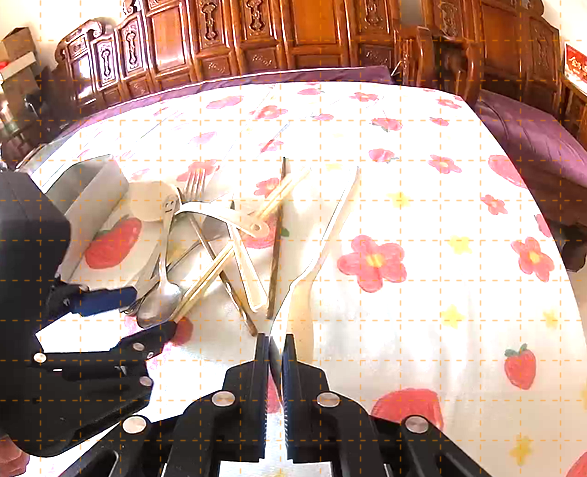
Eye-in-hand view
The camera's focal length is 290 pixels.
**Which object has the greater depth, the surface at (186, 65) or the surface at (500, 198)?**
the surface at (186, 65)

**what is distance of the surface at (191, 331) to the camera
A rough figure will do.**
approx. 19 centimeters

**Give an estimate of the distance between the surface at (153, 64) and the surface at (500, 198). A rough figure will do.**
approx. 156 centimeters

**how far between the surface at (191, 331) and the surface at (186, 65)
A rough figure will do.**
approx. 139 centimeters

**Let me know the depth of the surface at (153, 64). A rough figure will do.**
approx. 115 centimeters

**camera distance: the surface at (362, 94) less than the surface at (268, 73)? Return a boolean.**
true

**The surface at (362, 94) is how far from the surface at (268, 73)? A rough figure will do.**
approx. 73 centimeters

